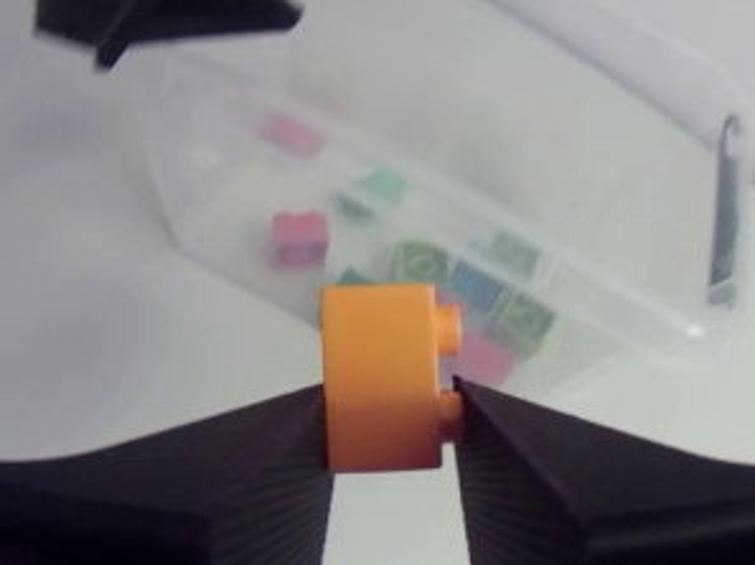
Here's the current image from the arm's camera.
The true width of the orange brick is 19 mm.
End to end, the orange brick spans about 31 mm.
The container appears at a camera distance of 351 mm.
